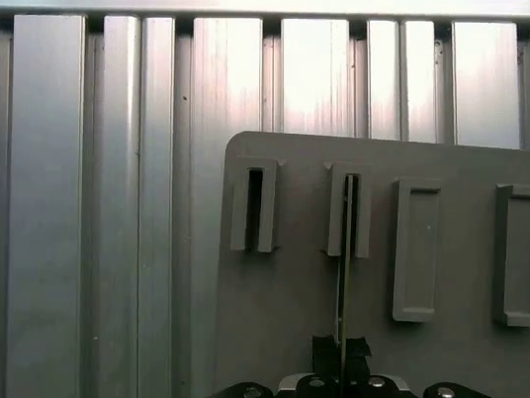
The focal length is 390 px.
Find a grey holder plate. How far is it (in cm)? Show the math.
Position in the image: (485, 290)
Endpoints: (420, 391), (438, 145)
Span in pixels = sqrt((438 - 420)^2 + (391 - 145)^2) = 247 px
True span: about 10.7 cm
Depth = focal length * true span / span in pixels = 390 * 10.7 / 247 = 16.9 cm
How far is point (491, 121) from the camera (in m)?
0.180
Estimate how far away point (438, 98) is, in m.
0.182
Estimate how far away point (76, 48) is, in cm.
17.5
